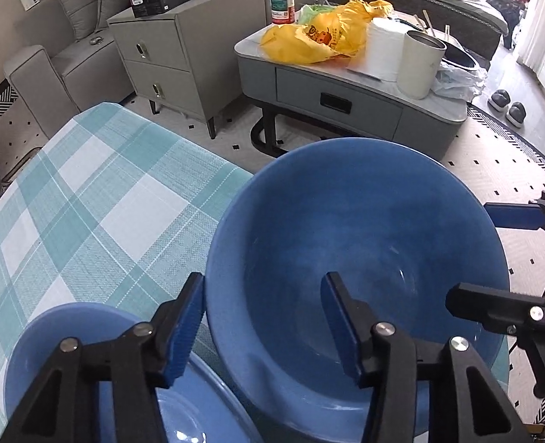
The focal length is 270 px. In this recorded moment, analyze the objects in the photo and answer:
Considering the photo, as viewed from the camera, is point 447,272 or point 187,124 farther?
point 187,124

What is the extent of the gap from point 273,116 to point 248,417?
741mm

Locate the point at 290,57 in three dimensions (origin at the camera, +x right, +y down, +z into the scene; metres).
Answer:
(0.041, -0.353, 0.494)

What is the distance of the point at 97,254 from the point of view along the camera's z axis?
0.721 feet

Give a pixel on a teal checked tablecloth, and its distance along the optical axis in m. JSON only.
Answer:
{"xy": [94, 202], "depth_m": 0.250}

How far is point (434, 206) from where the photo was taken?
0.509 feet

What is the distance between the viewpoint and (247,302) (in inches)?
5.68

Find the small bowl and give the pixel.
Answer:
(29, 361)

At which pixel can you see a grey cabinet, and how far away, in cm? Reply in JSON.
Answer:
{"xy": [163, 47], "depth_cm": 58.2}

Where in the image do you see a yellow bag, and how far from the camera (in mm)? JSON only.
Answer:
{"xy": [323, 34], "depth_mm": 531}

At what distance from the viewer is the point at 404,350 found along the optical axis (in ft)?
0.220

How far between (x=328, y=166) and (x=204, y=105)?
703mm

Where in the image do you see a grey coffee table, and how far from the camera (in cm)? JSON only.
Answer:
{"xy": [353, 95], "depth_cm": 50.8}

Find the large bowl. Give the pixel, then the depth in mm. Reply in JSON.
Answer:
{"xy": [353, 245], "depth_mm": 192}

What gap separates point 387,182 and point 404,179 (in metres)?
0.012

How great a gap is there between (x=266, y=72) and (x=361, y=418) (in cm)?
66.7

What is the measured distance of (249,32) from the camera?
678 millimetres

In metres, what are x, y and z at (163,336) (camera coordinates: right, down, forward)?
(-0.035, 0.038, 0.075)

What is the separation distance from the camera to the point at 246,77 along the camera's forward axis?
62.5cm

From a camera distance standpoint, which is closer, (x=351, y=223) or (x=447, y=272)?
(x=447, y=272)

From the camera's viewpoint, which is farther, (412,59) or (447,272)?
(412,59)

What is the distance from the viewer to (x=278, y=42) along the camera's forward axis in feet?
1.523

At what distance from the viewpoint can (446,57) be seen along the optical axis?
1.552 ft
